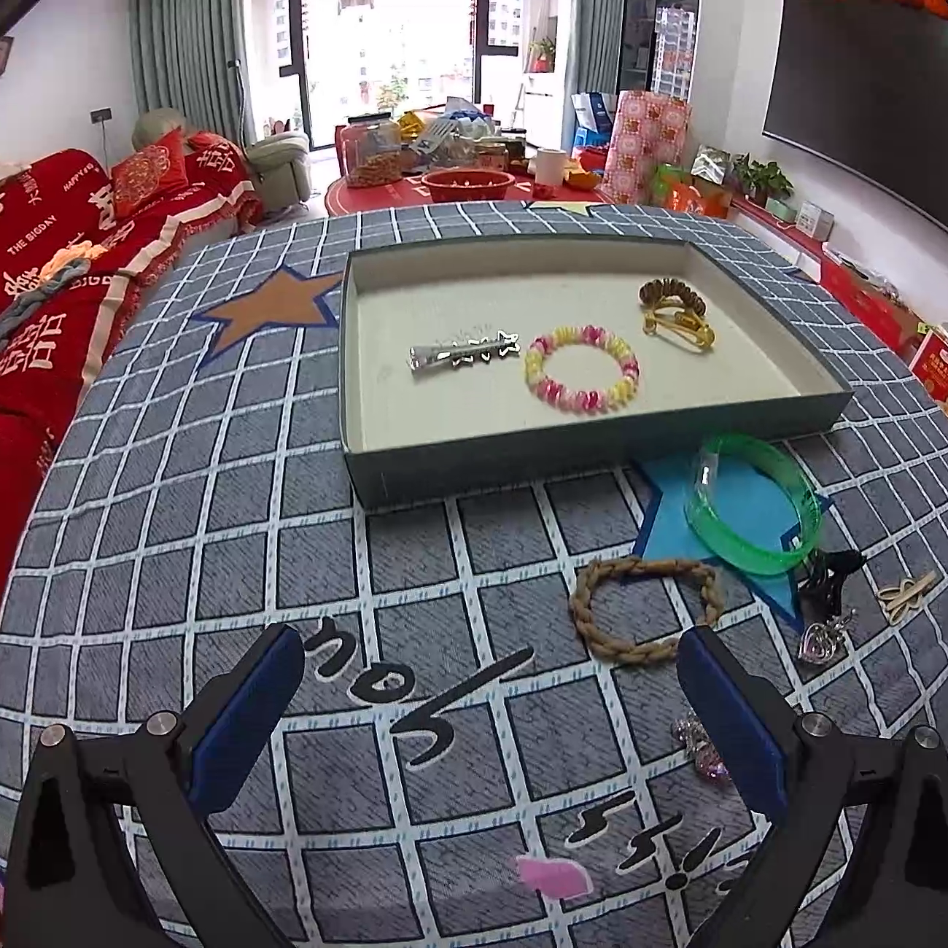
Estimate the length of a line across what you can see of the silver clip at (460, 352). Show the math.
Real size ≈ 6.4 cm
Endpoints: (409, 361), (519, 342)
Size in pixels = √((519 − 409)² + (361 − 342)²) = 112 px
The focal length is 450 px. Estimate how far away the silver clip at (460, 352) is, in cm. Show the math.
Depth = focal length × real size ÷ size in pixels = 450 × 6.4 ÷ 112 = 25.7 cm
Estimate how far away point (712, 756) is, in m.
0.12
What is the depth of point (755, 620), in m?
0.16
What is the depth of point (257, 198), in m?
1.66
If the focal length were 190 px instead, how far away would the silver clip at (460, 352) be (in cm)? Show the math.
Depth = focal length × real size ÷ size in pixels = 190 × 6.4 ÷ 112 = 10.9 cm
